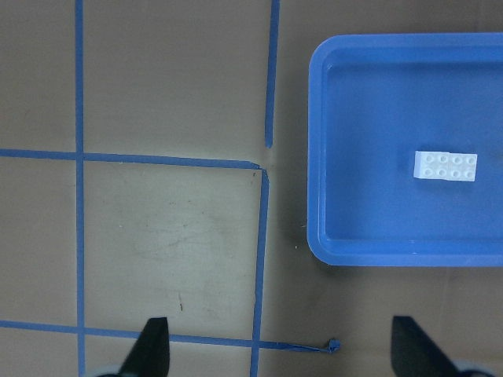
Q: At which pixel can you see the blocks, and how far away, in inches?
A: [446, 166], 16.8 in
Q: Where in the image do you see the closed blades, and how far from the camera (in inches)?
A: no closed blades in this image
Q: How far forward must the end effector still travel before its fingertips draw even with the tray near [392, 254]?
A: 10.8 in
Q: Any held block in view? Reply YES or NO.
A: NO
